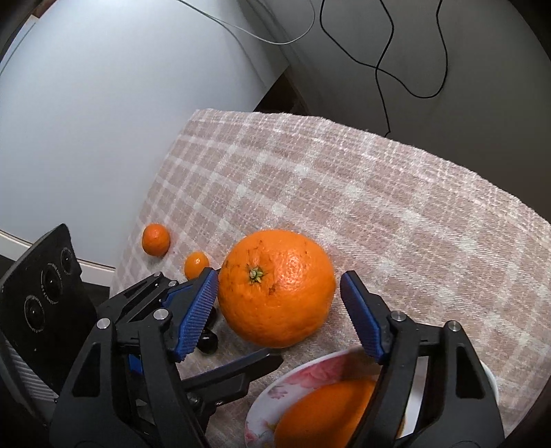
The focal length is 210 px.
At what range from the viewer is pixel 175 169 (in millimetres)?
281

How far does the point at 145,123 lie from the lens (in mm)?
284

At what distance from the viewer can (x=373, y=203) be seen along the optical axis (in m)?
0.144

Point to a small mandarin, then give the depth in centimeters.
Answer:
[156,238], 22.0 centimeters

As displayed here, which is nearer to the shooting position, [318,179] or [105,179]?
[318,179]

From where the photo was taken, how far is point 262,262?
0.107 m

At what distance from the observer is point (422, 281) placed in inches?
4.40

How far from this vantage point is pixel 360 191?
0.151 meters

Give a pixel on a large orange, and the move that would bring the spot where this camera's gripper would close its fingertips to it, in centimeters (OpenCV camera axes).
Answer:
[277,288], offset (-0.1, -0.2, -2.9)

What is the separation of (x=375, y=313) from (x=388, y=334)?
0.46 inches

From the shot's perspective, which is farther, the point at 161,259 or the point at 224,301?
the point at 161,259

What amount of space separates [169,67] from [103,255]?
0.366 metres

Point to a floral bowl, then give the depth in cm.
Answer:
(276,389), 10.0 cm

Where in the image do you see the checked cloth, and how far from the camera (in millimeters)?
(379, 214), 140 millimeters

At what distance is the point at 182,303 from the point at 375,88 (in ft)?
1.590

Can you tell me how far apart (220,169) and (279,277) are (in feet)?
0.544

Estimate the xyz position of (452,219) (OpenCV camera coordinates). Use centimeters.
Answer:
(12.4, 0.1, 11.1)

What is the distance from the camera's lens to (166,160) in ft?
1.008

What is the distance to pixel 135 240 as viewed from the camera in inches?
11.26

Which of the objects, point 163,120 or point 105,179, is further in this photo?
point 163,120

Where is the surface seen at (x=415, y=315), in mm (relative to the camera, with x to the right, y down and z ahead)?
(91, 64, 107)

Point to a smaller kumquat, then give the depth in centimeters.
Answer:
(196, 264), 18.6 centimeters
